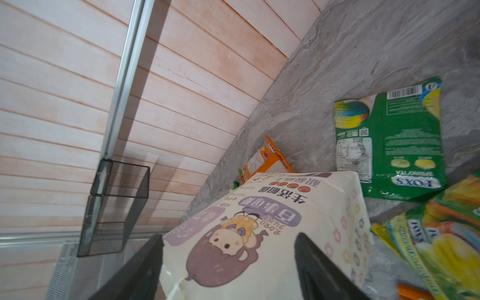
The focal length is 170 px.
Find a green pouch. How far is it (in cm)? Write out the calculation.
Pixel: (387, 130)
Endpoints: (387, 92), (392, 199)
Apparent size = sqrt((392 - 387)**2 + (199 - 92)**2) = 107 px
Actual size ~ 15.9 cm
Depth = focal length * actual size / apparent size = 170 * 15.9 / 107 = 25.3 cm
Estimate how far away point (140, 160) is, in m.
0.587
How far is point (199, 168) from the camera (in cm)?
69.8
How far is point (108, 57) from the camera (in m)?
0.383
